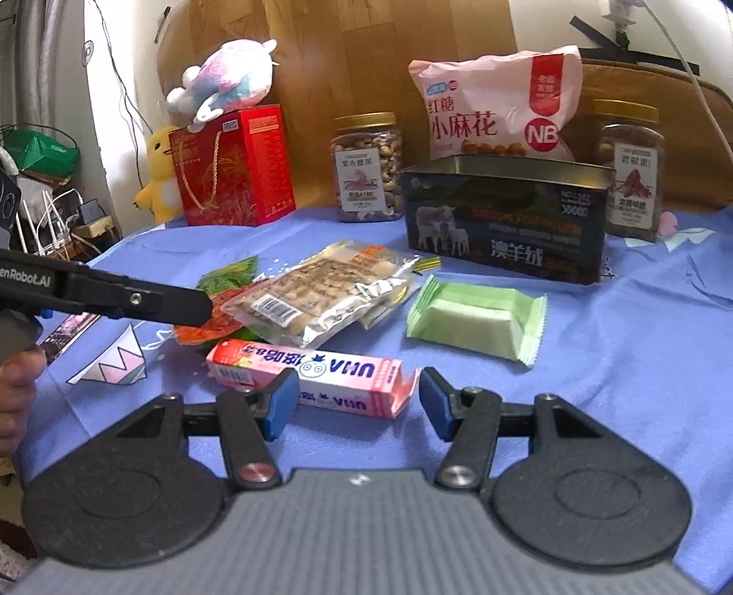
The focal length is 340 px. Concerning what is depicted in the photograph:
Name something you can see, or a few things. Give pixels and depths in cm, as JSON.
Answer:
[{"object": "pink candy box", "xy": [316, 375], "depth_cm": 15.2}]

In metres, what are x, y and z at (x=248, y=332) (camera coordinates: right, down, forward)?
(-0.071, 0.025, 0.215)

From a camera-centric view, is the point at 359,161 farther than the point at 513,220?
Yes

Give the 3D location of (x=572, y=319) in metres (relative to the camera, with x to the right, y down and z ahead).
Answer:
(0.148, 0.018, 0.200)

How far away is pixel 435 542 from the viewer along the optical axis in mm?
39

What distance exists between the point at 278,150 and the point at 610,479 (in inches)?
23.33

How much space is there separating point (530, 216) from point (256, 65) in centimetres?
46.8

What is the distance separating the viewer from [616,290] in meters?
0.199

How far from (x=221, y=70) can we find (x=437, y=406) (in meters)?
0.543

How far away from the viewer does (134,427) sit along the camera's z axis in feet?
0.215

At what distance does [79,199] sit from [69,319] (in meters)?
0.568

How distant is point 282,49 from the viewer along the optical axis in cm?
48.8

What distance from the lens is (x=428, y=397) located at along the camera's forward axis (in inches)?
4.67

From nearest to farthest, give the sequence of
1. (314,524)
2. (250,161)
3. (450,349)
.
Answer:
(314,524) → (450,349) → (250,161)

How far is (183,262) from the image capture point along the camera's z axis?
1.350 feet

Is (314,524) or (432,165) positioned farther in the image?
(432,165)

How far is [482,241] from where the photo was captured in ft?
0.968

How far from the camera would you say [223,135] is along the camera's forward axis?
1.558 feet
